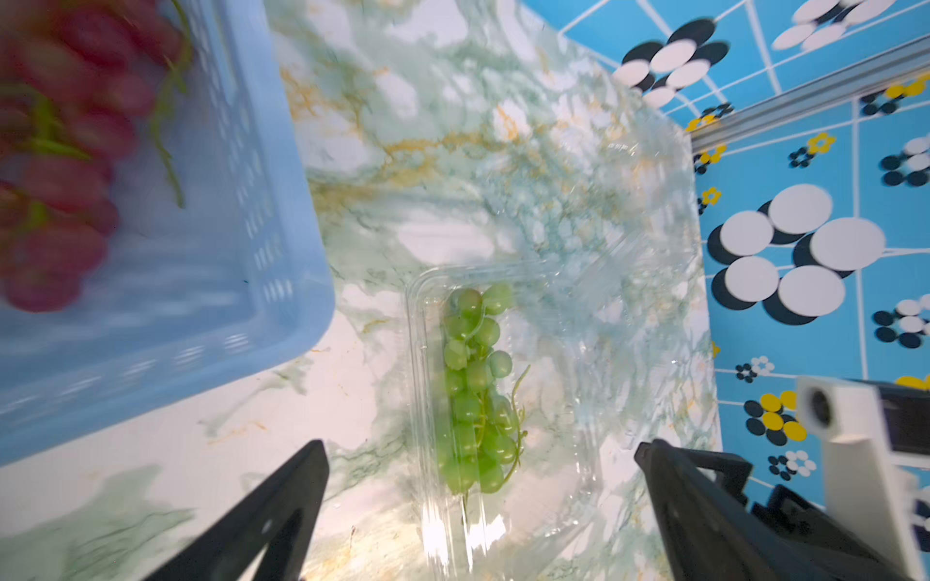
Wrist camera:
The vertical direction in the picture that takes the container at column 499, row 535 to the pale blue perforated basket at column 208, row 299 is up.
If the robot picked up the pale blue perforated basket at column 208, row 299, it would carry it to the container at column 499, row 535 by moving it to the right in the frame.
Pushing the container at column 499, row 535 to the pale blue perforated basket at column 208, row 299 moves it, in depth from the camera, closer
